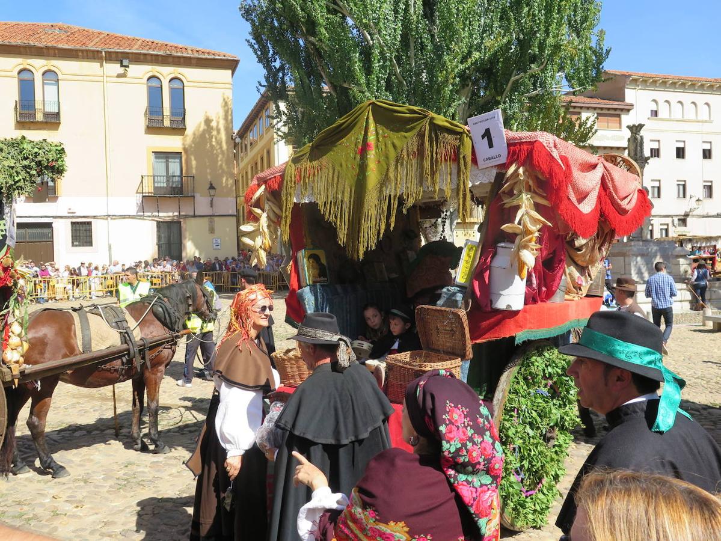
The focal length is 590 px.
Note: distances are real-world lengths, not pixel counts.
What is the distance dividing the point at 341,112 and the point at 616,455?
58.6ft

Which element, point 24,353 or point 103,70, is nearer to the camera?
point 24,353

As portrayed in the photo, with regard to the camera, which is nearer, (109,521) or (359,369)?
(359,369)

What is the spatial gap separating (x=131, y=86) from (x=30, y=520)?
28.5 meters

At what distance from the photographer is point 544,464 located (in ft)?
15.5

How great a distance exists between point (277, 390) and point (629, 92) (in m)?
45.2

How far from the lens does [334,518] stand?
2412 mm

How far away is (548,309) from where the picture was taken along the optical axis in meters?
4.91

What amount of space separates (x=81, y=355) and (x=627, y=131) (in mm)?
43550

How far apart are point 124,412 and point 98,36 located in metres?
28.7

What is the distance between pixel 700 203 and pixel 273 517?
157ft

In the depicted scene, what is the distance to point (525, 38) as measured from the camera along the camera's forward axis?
1725 cm

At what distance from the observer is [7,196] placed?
16.7 feet

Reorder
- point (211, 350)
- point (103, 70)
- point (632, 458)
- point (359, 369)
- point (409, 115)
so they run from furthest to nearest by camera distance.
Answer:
point (103, 70)
point (211, 350)
point (409, 115)
point (359, 369)
point (632, 458)

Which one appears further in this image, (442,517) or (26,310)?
(26,310)

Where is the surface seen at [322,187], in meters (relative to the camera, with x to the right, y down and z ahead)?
(-0.33, -0.74, 5.18)

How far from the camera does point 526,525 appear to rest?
4637 mm

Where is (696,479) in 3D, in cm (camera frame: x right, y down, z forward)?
(107, 67, 187)

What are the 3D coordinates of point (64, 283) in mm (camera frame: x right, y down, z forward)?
(-12509, 546, 24734)

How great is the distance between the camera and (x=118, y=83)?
29453 mm

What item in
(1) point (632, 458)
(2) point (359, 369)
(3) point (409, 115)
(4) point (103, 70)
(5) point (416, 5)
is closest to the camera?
(1) point (632, 458)

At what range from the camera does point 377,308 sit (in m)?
6.59

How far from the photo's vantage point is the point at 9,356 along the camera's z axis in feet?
17.8
